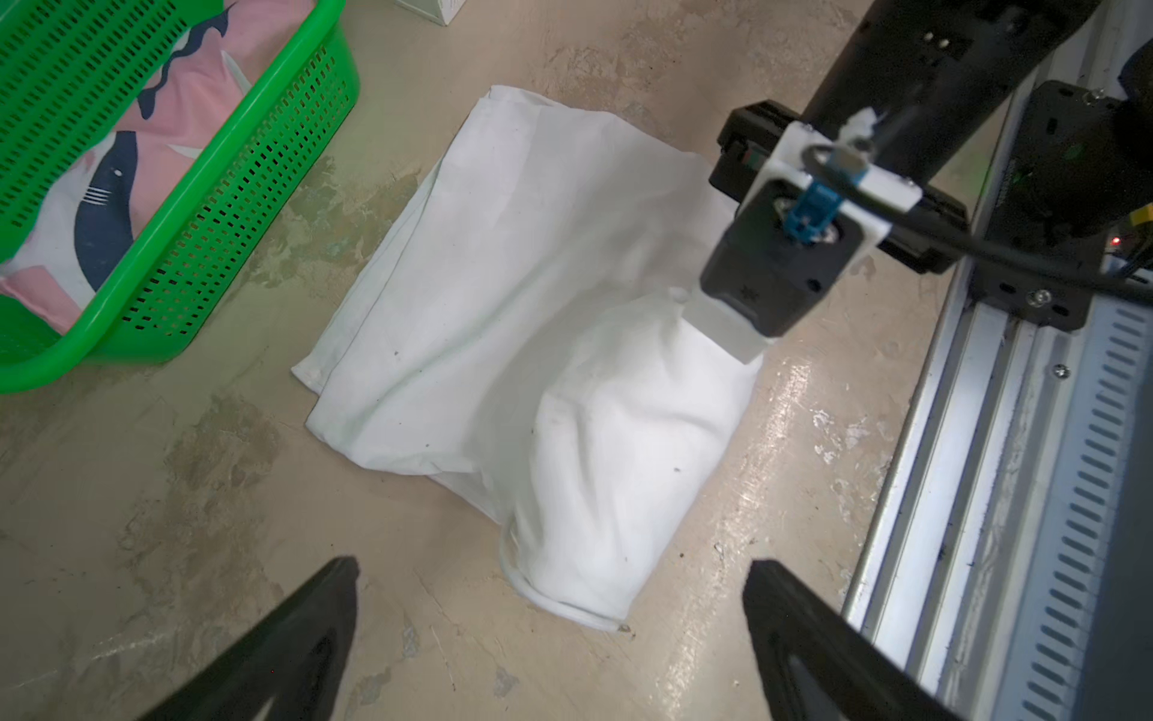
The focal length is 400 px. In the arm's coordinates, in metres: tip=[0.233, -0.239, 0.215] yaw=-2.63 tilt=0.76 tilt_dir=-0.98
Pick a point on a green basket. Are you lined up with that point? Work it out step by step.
Green basket: pixel (254, 146)
Going straight down, the gripper lands at: (579, 531)
Gap right in the picture ≈ -0.232 m
Gap up in the picture ≈ 0.239 m
Picture right, in the arm's axes = (cos(yaw), sin(yaw)) = (cos(-2.63), sin(-2.63)) = (-0.872, -0.490)
Picture up, in the arm's axes = (-sin(yaw), cos(yaw)) = (0.490, -0.872)
Move = gap right × picture right + gap up × picture up = -0.232 × (-0.872, -0.490) + 0.239 × (0.490, -0.872) = (0.319, -0.095) m
Target = tip + move = (0.233, -0.239) + (0.319, -0.095) = (0.552, -0.334) m
Length of the move = √(0.319² + (-0.095)²) = 0.333 m
Lined up (within 0.02 m)? 0.333 ≥ 0.02, so no
